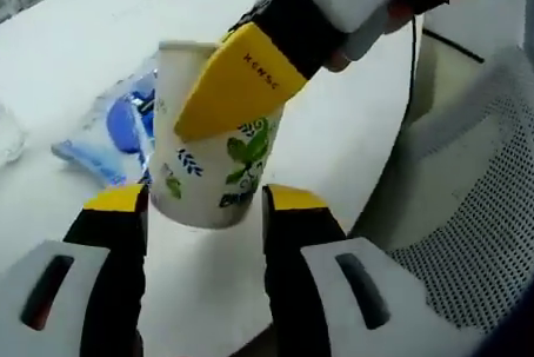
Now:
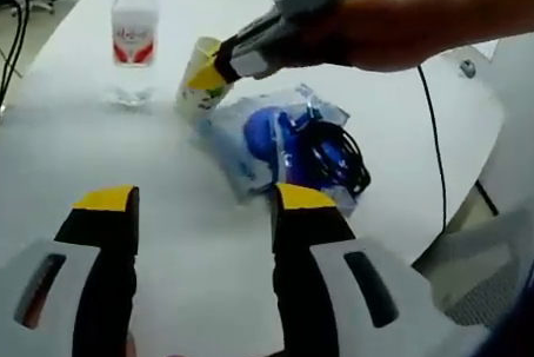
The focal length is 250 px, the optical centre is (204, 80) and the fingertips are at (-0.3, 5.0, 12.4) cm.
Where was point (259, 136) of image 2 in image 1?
[122, 130]
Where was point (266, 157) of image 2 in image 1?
[136, 149]
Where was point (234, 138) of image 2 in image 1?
[101, 145]
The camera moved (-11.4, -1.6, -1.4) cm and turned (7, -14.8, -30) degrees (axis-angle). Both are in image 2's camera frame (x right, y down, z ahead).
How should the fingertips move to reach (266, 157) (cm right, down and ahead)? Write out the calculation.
In image 1: (136, 149)
Lens distortion: too large to triangulate
Depth ~ 26.3 cm
Right of the camera ~ 6.8 cm
Down from the camera ~ 8.5 cm
Offset = (right, down, depth) - fingertips = (6.8, 8.5, 26.3) - (-0.3, 5.0, 12.4) = (7.1, 3.5, 13.9) cm
Between the fingers? no
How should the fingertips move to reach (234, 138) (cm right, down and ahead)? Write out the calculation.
In image 1: (101, 145)
Lens distortion: too large to triangulate
Depth ~ 27.9 cm
Right of the camera = (x - centre x) * depth / focal length = (234 - 204) * 27.9 / 250 = 3.3 cm
Down from the camera = (y - centre y) * depth / focal length = (138 - 80) * 27.9 / 250 = 6.5 cm
Offset = (right, down, depth) - fingertips = (3.3, 6.5, 27.9) - (-0.3, 5.0, 12.4) = (3.6, 1.5, 15.5) cm
Between the fingers? no
